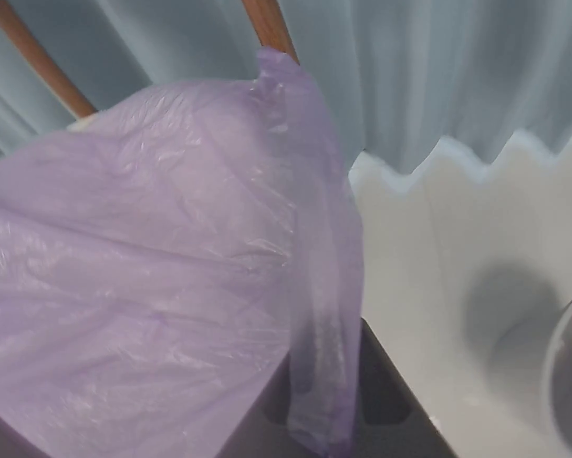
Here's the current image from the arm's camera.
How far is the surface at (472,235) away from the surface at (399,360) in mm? 291
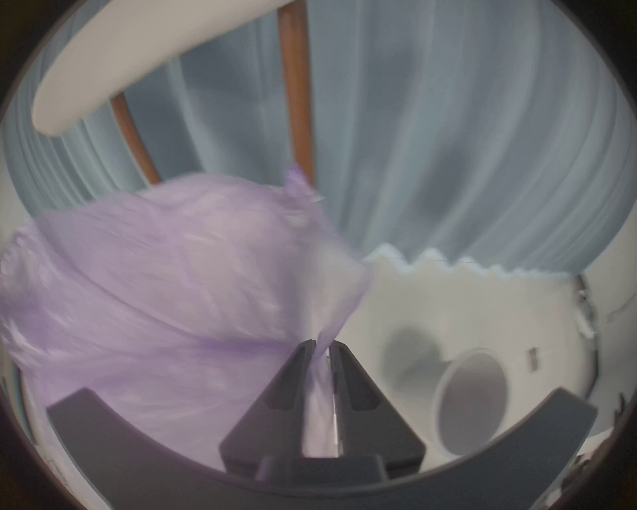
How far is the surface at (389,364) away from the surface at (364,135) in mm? 599
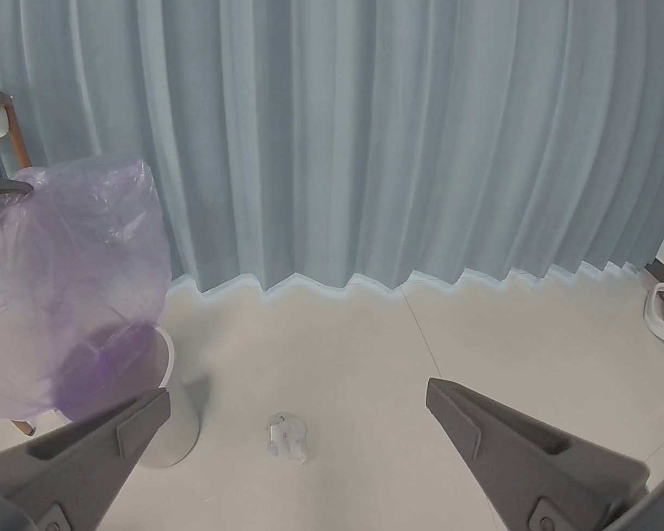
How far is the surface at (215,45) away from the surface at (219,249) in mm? 551
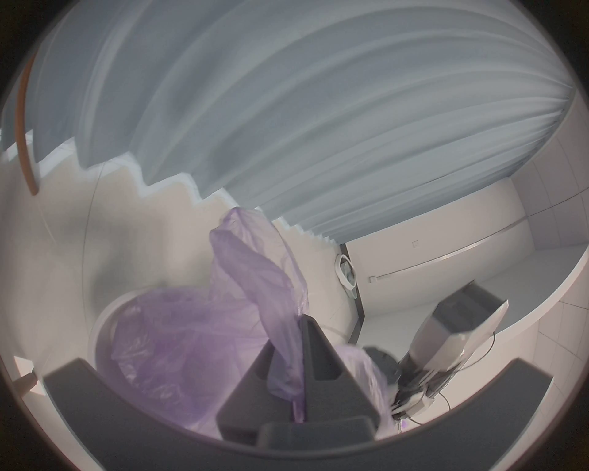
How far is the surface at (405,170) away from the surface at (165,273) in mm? 1074
